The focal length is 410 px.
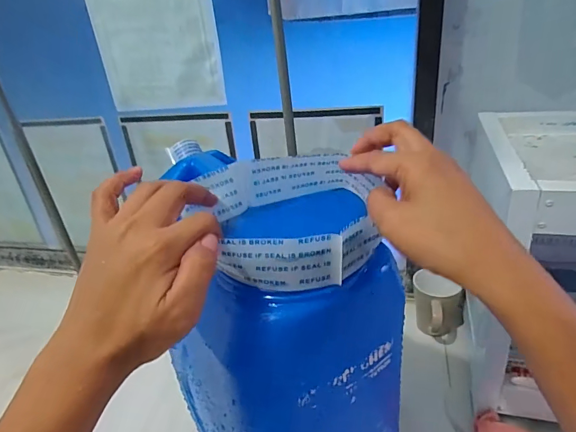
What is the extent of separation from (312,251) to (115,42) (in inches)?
25.94

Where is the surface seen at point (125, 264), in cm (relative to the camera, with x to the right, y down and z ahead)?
(-9.0, 2.7, 22.4)

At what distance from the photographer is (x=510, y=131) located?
631mm

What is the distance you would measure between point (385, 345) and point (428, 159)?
16.4 cm

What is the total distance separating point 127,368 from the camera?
0.763 ft

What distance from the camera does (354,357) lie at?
1.025 feet

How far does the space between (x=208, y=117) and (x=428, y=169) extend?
0.588 metres

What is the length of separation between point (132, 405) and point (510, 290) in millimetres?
555

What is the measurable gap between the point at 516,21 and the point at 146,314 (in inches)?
26.09

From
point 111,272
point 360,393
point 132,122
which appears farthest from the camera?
point 132,122

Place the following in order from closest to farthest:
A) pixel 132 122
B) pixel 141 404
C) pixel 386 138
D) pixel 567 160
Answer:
pixel 386 138 → pixel 567 160 → pixel 141 404 → pixel 132 122

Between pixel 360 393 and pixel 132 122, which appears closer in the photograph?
pixel 360 393

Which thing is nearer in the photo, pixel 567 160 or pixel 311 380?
pixel 311 380

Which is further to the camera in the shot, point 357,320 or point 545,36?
point 545,36

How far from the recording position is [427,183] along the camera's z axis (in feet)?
0.779

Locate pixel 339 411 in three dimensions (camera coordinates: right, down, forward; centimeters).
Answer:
(4.1, 15.6, 32.3)

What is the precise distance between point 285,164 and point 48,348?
197mm

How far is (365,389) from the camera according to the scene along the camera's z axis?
13.04 inches

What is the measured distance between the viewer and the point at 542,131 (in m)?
0.624

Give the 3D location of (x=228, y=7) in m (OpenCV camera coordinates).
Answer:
(-0.100, -0.349, 0.678)

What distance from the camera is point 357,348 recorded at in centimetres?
31.2

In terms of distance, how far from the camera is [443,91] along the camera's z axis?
0.663 meters

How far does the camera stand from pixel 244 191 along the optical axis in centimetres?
31.4
